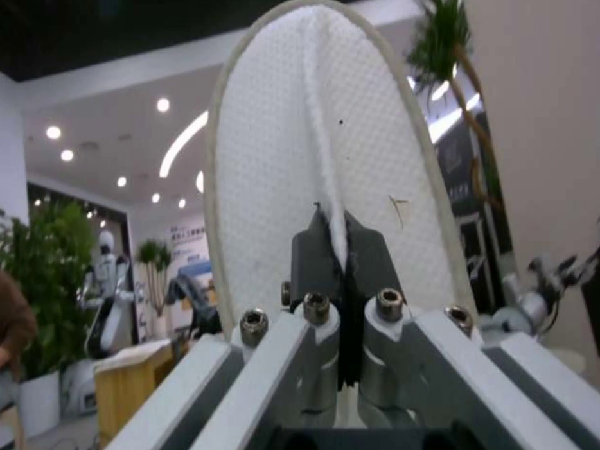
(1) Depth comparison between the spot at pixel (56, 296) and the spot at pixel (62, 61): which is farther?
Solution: spot at pixel (62, 61)
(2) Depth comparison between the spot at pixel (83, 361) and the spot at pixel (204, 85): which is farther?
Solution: spot at pixel (204, 85)
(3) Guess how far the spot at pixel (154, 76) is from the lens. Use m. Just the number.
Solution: 3.67
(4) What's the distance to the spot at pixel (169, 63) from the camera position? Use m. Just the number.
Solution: 3.70
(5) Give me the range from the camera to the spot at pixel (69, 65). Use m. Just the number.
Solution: 3.66
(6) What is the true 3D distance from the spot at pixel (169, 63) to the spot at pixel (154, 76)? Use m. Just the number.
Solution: 0.21
